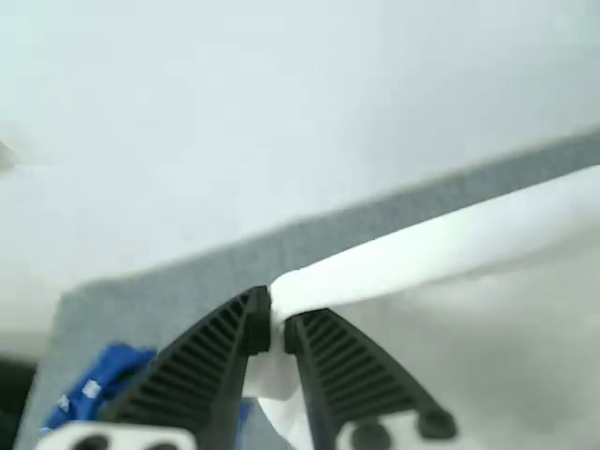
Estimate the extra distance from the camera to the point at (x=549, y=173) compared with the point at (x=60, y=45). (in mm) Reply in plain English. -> 142 millimeters.
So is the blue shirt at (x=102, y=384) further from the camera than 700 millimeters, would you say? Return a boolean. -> false
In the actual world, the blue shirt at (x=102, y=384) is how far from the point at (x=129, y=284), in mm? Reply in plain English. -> roughly 136 millimeters
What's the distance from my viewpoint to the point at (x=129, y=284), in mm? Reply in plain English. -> The point at (x=129, y=284) sits about 525 millimeters away.
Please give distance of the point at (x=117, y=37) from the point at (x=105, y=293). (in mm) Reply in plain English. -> approx 324 millimeters
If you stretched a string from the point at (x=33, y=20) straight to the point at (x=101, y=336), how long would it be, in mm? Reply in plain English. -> 335 millimeters or so.
